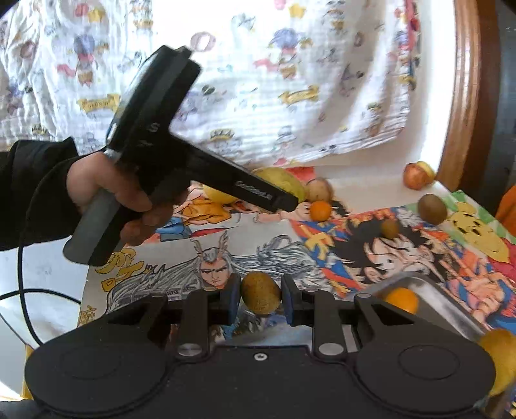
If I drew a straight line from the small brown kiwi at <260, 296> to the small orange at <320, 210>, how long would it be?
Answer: 22.8 centimeters
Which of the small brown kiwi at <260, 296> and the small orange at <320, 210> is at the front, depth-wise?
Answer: the small brown kiwi
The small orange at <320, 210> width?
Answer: 3.3 centimeters
